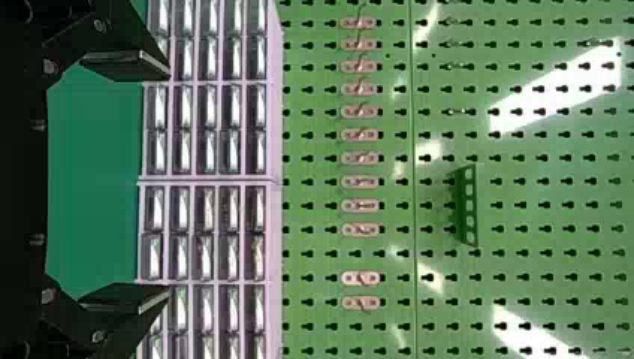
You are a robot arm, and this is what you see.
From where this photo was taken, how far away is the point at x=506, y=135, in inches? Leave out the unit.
26.8
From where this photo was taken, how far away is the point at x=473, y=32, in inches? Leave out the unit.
27.4
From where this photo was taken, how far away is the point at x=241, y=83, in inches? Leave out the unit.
21.5
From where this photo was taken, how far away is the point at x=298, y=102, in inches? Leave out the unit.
27.3
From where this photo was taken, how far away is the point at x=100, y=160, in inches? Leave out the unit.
17.7
